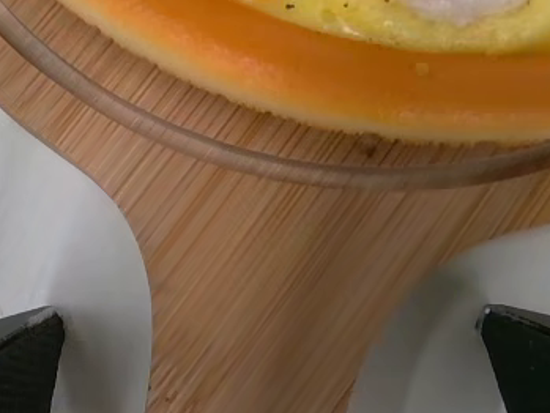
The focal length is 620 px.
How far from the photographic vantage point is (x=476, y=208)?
0.10 metres

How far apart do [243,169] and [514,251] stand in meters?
0.05

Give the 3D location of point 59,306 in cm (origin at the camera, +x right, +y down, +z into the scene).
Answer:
(-3.5, 1.6, 9.8)

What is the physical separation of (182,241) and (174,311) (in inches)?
0.44

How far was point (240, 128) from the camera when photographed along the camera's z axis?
99 millimetres

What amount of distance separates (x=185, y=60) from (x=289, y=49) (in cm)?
1.4

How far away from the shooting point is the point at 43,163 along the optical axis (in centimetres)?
10.4

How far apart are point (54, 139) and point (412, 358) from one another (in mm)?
68

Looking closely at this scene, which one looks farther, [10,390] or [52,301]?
[52,301]

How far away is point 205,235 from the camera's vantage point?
0.312ft

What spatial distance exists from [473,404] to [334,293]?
29 millimetres

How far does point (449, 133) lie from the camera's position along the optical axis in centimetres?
8.3

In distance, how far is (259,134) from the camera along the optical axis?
0.10 m

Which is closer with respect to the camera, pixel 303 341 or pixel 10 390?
pixel 10 390

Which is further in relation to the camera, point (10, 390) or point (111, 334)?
point (111, 334)

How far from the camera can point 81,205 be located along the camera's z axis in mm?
102

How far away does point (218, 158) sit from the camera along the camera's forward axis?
9.7cm

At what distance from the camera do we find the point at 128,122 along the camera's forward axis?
10.0cm

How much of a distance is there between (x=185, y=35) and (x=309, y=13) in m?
0.02

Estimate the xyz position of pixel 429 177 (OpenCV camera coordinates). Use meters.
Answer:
(0.024, -0.004, 0.101)

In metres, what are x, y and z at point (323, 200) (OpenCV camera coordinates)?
(0.007, -0.001, 0.096)
